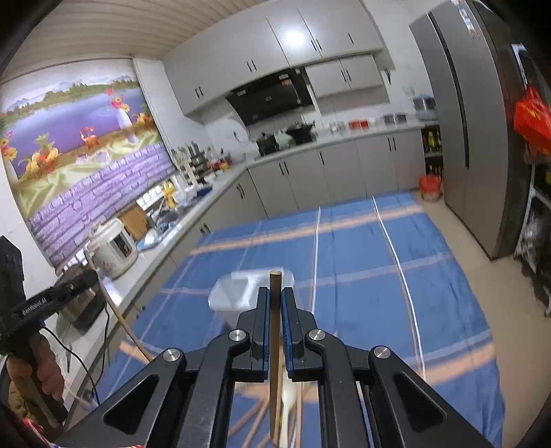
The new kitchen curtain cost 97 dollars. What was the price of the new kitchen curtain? The new kitchen curtain cost 97 dollars.
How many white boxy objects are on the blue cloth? There is one white boxy object on the blue cloth.
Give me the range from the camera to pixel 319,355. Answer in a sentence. The distance from the camera to pixel 319,355 is 70 mm.
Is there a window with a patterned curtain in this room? Yes, on the left.
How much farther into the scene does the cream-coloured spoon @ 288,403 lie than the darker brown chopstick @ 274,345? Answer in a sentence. The depth of the cream-coloured spoon @ 288,403 minus the depth of the darker brown chopstick @ 274,345 comes out to 127 mm.
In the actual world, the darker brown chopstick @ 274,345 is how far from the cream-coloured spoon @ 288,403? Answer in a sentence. The distance separating the darker brown chopstick @ 274,345 and the cream-coloured spoon @ 288,403 is roughly 221 mm.
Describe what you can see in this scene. This is a kitchen with grey cabinets, a long counter along the walls and a tall grey fridge on the right. In the middle is a surface covered in blue cloth with pale stripes, with a white boxy object and some thin sticks on it. Black robot parts show at the left and bottom edges, and a brown stick stands upright in front of the camera.
